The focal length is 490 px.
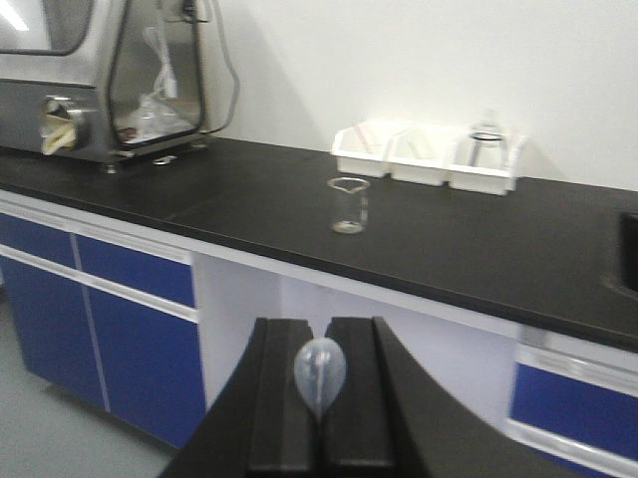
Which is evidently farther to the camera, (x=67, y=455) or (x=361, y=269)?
(x=67, y=455)

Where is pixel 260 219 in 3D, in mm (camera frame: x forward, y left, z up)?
(1035, 124, 9)

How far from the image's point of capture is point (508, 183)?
118.4cm

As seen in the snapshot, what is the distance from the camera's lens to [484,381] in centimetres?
86.9

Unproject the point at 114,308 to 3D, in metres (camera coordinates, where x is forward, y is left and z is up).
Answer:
(1.241, 0.514, -0.212)

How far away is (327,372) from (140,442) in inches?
61.51

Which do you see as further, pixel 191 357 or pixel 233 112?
pixel 233 112

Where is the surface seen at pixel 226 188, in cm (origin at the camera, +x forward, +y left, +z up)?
(123.5, 23.3, 8.8)

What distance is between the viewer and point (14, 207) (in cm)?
131.4

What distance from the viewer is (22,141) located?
1431 mm

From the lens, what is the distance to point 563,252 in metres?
0.894

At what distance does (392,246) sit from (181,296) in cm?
49.2

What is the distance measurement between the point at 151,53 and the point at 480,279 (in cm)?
113.1

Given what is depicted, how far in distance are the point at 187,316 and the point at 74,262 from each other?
14.81 inches

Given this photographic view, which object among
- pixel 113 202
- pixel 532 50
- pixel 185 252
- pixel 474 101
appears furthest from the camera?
pixel 474 101

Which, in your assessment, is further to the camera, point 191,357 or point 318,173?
point 318,173

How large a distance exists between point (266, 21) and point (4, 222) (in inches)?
37.93

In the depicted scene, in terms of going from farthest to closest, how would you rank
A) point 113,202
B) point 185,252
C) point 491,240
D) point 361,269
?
1. point 113,202
2. point 185,252
3. point 491,240
4. point 361,269

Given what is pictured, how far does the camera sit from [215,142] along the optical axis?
1705mm

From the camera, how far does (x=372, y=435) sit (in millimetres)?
83

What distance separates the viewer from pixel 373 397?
0.092 m

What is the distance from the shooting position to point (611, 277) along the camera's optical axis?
0.805m

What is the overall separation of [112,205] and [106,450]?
763 millimetres
